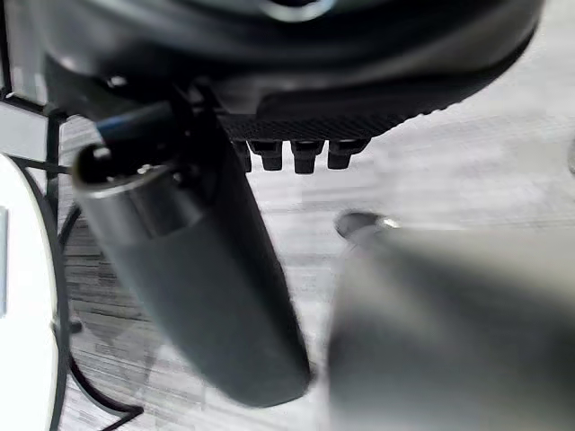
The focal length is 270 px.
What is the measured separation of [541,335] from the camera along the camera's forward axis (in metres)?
0.07

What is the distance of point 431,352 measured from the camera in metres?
0.07

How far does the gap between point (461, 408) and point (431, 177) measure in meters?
0.60

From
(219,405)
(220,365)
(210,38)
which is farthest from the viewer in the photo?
(219,405)

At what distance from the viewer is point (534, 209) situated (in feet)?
1.66

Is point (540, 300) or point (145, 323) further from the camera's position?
point (145, 323)

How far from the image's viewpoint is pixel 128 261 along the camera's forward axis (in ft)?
0.18

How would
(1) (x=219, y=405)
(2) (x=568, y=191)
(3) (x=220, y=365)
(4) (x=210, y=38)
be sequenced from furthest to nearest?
(1) (x=219, y=405), (2) (x=568, y=191), (3) (x=220, y=365), (4) (x=210, y=38)

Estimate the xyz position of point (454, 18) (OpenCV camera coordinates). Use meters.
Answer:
(0.032, -0.039, 0.051)

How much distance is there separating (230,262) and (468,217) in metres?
0.61

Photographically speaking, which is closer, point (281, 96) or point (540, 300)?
point (281, 96)

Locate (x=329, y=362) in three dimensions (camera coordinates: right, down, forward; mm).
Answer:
(12, 38, 76)

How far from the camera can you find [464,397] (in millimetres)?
64

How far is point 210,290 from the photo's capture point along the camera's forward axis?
6.1 cm

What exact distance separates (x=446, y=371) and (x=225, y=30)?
0.300ft

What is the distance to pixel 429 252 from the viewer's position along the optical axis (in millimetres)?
116

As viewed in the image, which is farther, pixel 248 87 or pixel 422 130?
pixel 422 130

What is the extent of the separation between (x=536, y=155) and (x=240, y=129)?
66.0 cm

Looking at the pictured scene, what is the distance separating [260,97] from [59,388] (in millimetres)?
657

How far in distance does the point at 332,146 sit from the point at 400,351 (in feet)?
0.29

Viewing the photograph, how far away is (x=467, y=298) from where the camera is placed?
90 mm

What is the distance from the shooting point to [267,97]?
0.205 ft

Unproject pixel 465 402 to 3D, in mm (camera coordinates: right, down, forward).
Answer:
(42, 42, 63)
